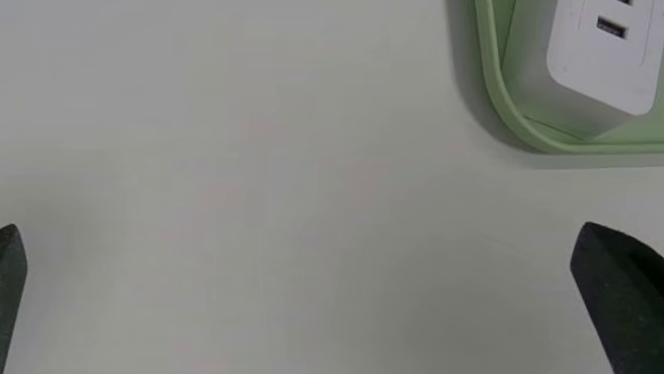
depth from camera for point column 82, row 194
The camera is 10 inches from point column 82, row 194.
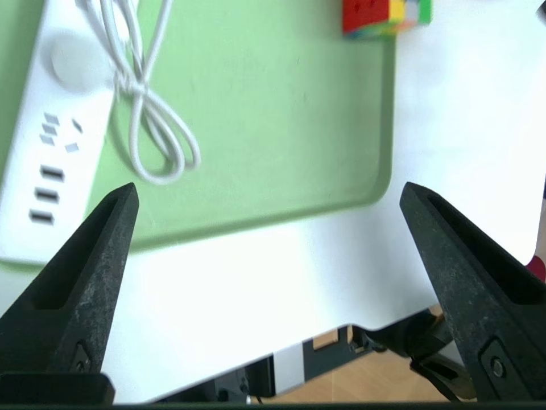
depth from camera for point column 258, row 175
The camera is 13 inches from point column 258, row 175.
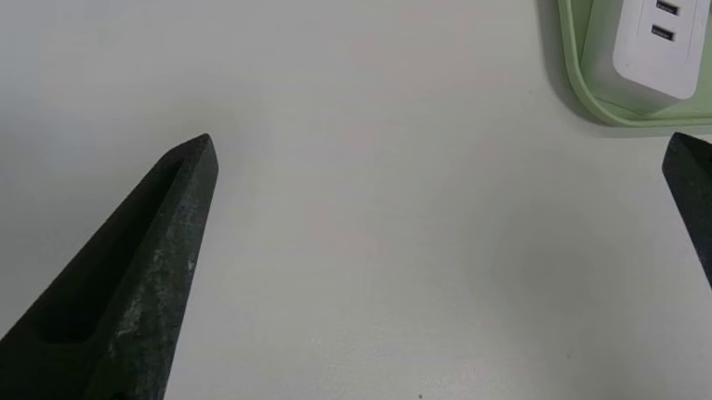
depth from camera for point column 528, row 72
The camera is 12 inches from point column 528, row 72.
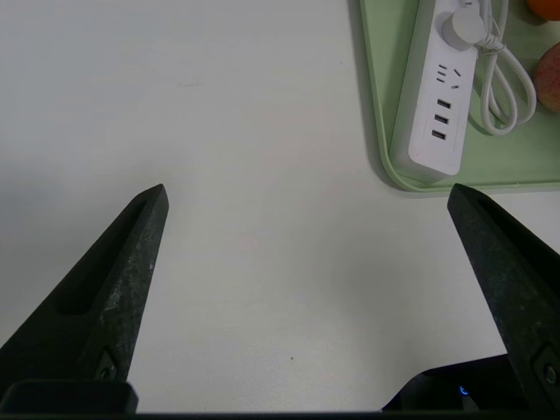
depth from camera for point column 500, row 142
The camera is 14 inches from point column 500, row 142.
